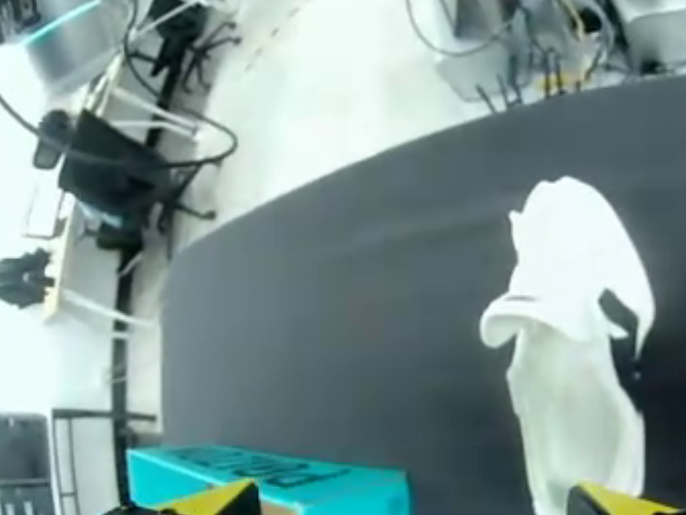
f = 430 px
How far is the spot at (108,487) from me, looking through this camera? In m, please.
2.39 meters.

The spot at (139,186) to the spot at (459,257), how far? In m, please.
2.06 meters.

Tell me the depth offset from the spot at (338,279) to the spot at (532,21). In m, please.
0.50 meters.

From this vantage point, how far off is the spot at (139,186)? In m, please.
2.07 meters.

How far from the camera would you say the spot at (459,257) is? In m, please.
0.44 meters.

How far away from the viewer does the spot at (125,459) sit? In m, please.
2.57 meters.

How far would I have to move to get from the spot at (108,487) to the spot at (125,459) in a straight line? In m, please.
0.25 meters.

